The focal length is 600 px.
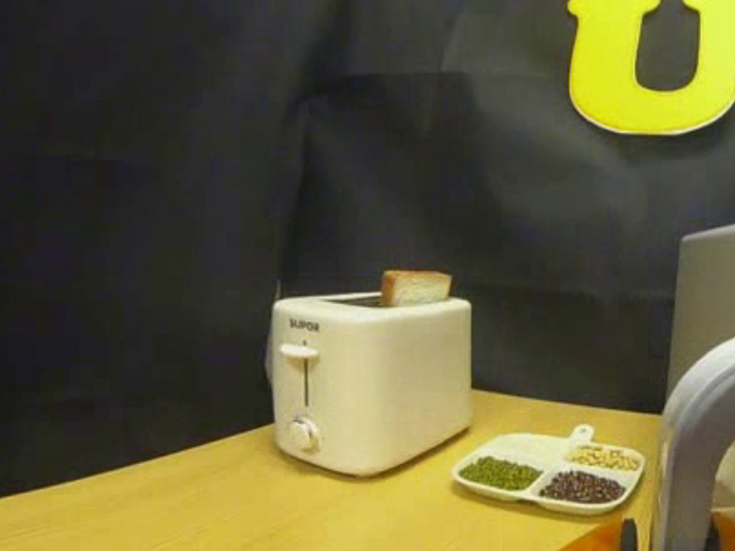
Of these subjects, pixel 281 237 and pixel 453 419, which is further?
pixel 281 237

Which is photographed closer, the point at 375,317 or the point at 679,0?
the point at 375,317

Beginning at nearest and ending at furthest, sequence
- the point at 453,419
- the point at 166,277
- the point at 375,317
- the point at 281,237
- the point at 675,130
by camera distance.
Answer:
1. the point at 375,317
2. the point at 453,419
3. the point at 675,130
4. the point at 166,277
5. the point at 281,237

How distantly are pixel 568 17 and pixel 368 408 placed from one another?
76.9 centimetres

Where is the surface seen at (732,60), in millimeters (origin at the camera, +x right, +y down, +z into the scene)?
(500, -380, 706)

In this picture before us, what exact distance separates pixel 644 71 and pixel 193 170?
71.5cm

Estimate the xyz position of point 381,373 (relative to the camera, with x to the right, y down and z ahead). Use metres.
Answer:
(0.009, 0.096, 0.520)

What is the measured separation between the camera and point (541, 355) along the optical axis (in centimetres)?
82.9

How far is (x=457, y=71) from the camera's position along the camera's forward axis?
950 mm

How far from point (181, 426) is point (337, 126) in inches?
24.64

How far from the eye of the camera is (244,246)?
0.996 metres

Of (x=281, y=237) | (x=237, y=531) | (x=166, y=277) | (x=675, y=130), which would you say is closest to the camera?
(x=237, y=531)

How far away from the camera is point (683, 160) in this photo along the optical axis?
0.735 m

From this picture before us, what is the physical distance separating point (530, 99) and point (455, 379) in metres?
0.533

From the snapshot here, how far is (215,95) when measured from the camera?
3.024ft

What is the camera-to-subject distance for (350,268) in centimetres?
101.7

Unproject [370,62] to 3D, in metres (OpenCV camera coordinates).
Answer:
(-0.027, -0.432, 1.042)

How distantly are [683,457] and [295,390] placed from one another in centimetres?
47.4

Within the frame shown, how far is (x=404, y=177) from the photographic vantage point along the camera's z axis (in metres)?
0.976

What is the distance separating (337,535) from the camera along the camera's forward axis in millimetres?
408

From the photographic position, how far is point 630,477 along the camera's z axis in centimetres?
43.0

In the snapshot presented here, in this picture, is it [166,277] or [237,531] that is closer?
[237,531]

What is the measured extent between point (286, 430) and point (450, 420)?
17.3cm
